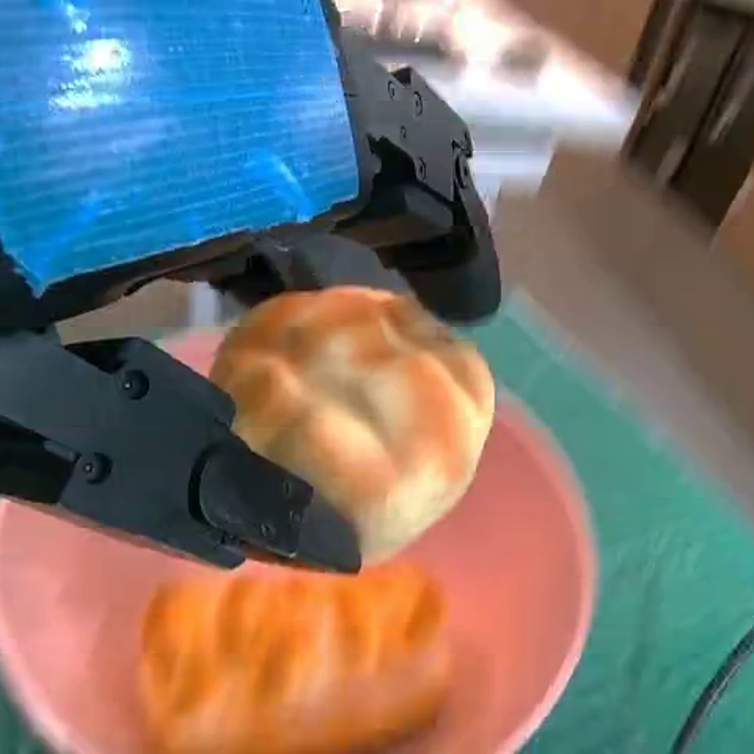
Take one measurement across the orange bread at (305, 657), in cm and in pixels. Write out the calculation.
True size ~ 10.2 cm
Edges: (138, 661), (452, 655)
Size in pixels = sqrt((452 - 138)**2 + (661 - 655)**2) = 314 px
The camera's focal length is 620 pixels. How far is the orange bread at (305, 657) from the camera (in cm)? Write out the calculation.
Depth = focal length * true size / size in pixels = 620 * 10.2 / 314 = 20.1 cm
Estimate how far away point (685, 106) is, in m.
2.54
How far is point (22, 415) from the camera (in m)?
0.07
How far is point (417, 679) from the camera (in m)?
0.20
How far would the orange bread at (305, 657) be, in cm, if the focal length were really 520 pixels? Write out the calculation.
Depth = focal length * true size / size in pixels = 520 * 10.2 / 314 = 16.9 cm
